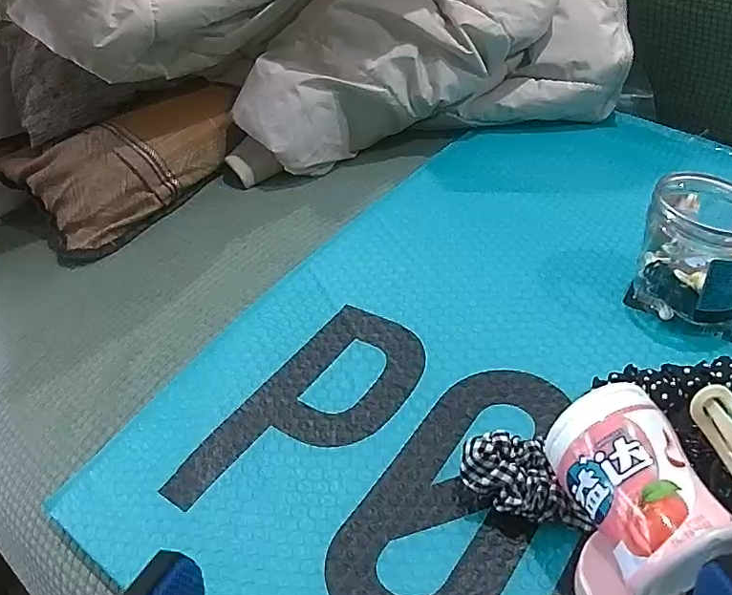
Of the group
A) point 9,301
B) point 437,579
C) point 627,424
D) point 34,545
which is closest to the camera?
point 627,424

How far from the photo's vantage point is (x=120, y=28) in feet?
1.505

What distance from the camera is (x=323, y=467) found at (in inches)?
11.57

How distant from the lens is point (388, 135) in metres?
0.583

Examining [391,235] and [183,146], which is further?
[183,146]

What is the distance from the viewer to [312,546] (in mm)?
257

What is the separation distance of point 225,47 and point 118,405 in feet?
1.224

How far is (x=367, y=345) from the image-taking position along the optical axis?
0.361m

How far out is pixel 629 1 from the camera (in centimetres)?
55.4

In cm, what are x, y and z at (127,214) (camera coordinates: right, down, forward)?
(-23.0, -8.5, 53.2)

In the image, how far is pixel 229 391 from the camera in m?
0.346

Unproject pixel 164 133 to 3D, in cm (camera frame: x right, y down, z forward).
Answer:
(-20.3, -16.8, 55.2)

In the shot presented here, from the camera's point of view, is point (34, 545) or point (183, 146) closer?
point (34, 545)

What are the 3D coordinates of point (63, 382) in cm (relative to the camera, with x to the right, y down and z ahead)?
(-22.2, 5.3, 38.5)

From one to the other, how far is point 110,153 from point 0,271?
0.175 meters

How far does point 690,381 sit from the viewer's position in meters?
0.272

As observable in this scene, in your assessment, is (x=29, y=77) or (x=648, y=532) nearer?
(x=648, y=532)

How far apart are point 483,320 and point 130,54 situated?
1.319 feet

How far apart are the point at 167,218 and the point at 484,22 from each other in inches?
13.83

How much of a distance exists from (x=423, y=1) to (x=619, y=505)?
518mm

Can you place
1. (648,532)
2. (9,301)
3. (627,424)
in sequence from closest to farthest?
1. (648,532)
2. (627,424)
3. (9,301)

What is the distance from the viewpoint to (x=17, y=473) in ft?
1.073

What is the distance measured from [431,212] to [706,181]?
0.215 metres
